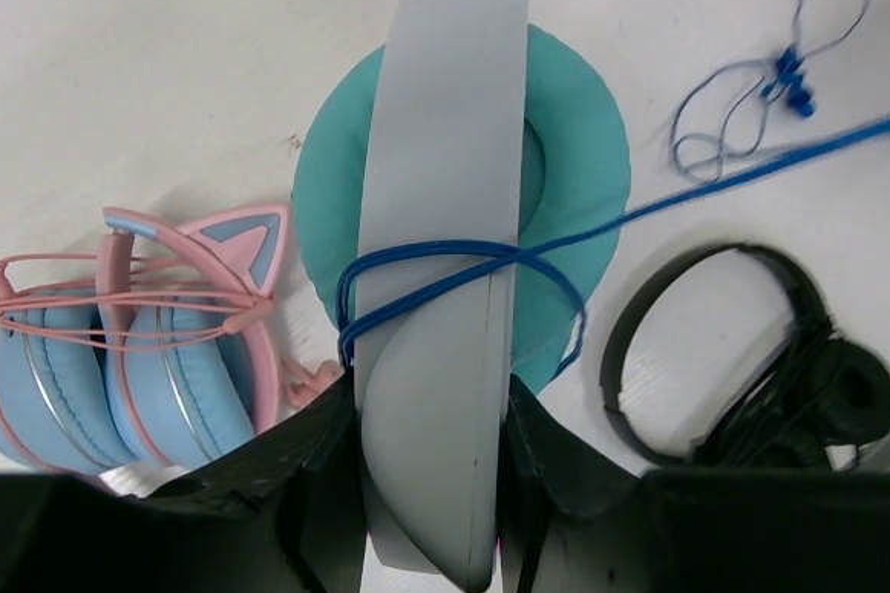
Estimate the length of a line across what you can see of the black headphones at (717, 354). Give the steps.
Actual size ≈ 18.0 cm
Opposite edges: (604, 352), (878, 358)
Size in pixels = √((878 − 604)² + (358 − 352)²) = 274 px
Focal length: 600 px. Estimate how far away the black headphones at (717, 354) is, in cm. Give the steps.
Depth = focal length × actual size / size in pixels = 600 × 18.0 / 274 = 39.4 cm
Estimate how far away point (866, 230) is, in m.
0.42
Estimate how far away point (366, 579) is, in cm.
35.7
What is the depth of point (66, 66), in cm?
30.8
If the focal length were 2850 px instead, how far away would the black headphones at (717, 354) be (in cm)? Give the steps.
Depth = focal length × actual size / size in pixels = 2850 × 18.0 / 274 = 187.2 cm
